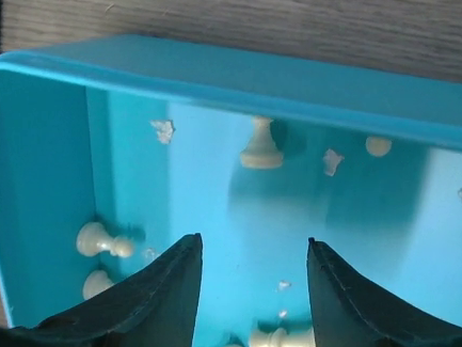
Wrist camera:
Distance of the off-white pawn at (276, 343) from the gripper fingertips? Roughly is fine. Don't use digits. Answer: Six centimetres
